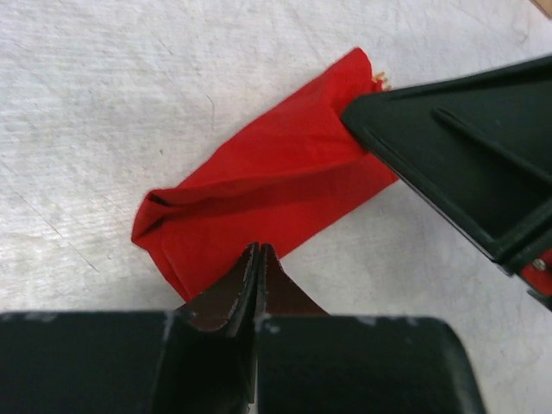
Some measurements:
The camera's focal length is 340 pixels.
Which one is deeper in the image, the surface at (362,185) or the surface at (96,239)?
the surface at (362,185)
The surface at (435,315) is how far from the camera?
23.4 cm
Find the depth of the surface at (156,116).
18.0 cm
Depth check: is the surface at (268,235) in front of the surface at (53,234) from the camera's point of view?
no
